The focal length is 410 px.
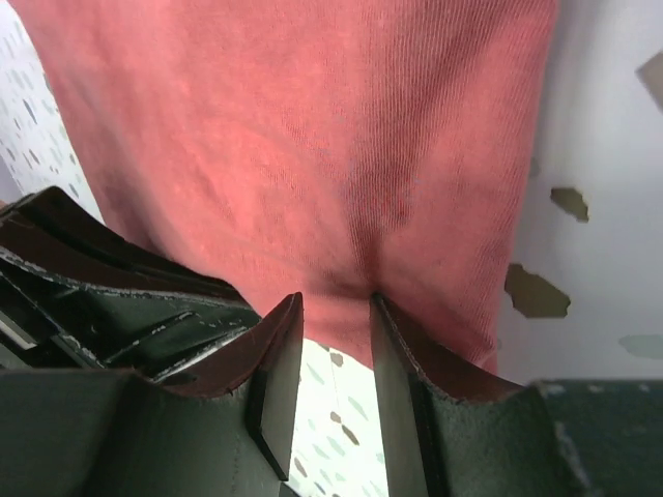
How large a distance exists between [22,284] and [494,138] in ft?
0.62

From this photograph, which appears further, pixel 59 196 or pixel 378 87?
pixel 59 196

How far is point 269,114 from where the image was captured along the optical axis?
0.13 metres

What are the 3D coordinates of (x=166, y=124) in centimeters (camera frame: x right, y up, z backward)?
(-7.2, 5.4, -16.7)

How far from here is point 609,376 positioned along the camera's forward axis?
106 millimetres

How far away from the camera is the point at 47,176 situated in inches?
16.60

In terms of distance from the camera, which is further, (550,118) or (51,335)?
(51,335)

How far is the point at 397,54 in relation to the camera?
0.09m

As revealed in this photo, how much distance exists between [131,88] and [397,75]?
0.428ft

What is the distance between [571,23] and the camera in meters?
0.08

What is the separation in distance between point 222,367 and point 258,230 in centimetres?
8.1

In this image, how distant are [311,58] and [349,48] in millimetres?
14

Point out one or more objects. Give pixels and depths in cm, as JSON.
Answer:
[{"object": "dusty red t-shirt", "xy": [311, 135], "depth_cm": 12.0}, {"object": "speckled worktop", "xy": [611, 124], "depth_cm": 8.1}]

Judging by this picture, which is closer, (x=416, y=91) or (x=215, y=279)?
(x=416, y=91)

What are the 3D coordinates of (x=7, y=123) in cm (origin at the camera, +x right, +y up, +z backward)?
(-35.2, 13.9, -42.7)

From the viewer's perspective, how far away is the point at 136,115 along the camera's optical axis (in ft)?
0.58

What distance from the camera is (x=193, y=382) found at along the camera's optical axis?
0.230 ft

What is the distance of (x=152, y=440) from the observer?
3.9 centimetres
